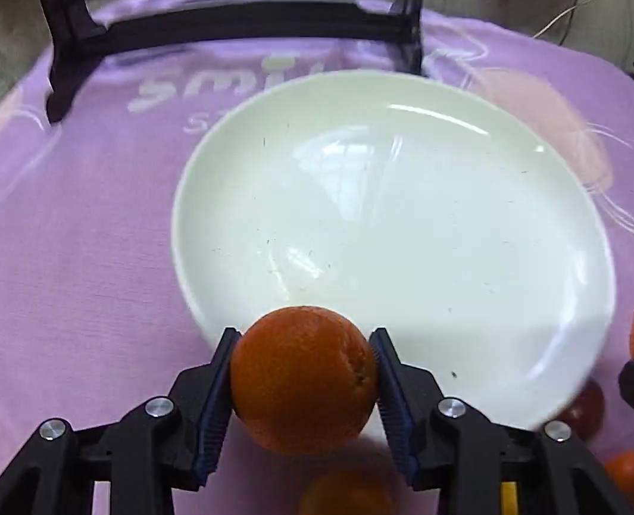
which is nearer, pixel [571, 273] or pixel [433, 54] Pixel [571, 273].
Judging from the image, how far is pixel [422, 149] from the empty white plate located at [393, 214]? Best guess: 65 mm.
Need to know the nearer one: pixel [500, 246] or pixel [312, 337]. Pixel [312, 337] is closer.
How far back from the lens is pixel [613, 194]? Its depth is about 232 mm.
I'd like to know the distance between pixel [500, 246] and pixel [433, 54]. Roughly 242 mm in a straight line.
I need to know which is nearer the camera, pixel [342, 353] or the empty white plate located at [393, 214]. Pixel [342, 353] is nearer the lens.
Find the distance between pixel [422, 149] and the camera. Pixel [422, 149] sits about 244 mm away.
